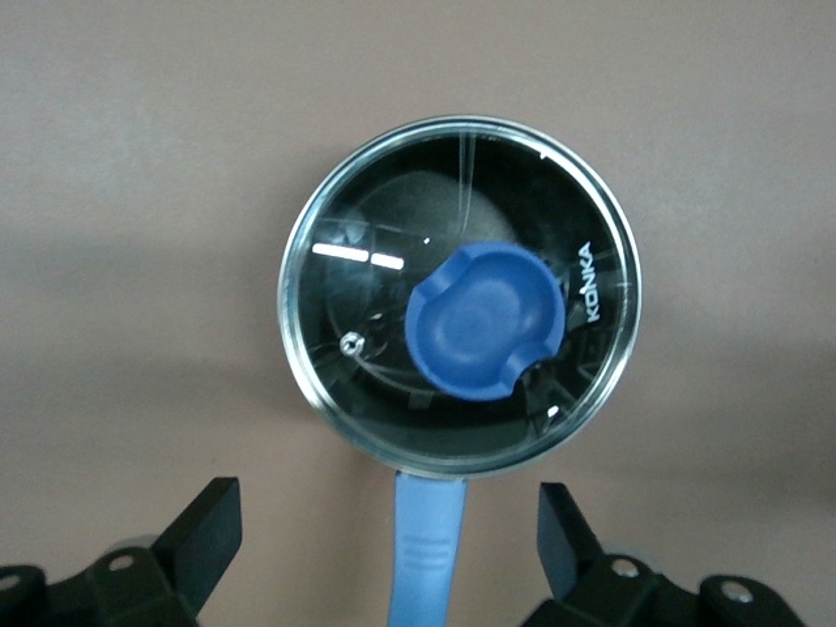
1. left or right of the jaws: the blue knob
right
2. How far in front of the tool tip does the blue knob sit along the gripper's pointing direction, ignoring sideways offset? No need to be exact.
roughly 0.03 m
